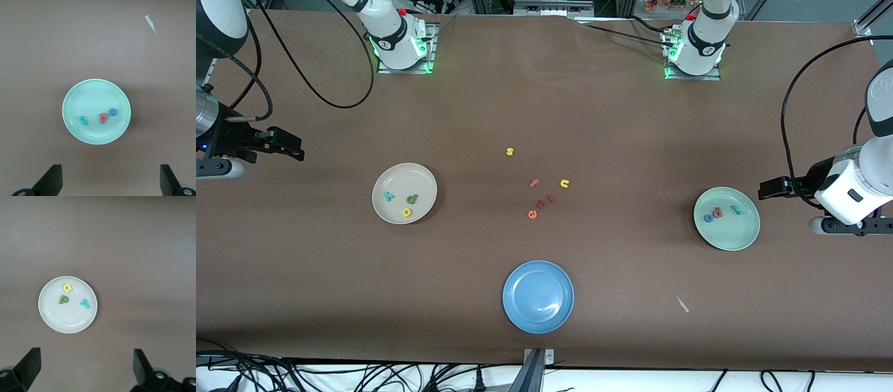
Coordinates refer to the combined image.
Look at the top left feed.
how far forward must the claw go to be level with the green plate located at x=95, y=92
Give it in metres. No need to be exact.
0.33 m
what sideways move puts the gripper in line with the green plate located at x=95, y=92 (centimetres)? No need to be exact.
7 cm to the left
